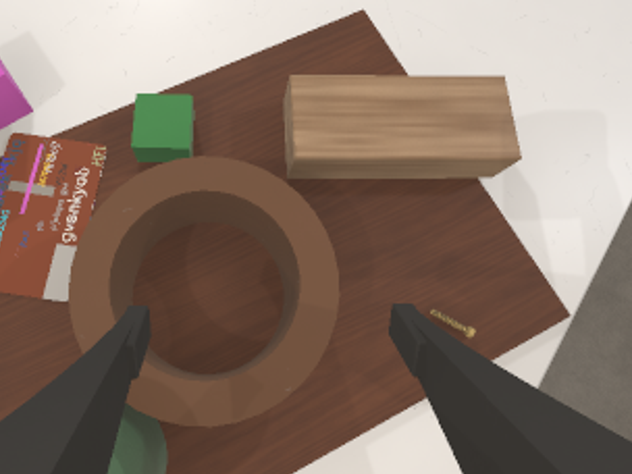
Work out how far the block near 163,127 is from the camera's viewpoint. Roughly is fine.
about 8in
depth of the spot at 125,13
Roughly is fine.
about 10in
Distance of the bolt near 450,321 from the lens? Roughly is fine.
about 9in
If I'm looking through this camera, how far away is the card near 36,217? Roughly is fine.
about 8in
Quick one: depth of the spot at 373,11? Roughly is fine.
about 11in
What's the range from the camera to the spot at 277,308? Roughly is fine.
about 9in
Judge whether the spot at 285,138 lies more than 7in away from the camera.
yes
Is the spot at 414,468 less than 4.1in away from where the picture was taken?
no
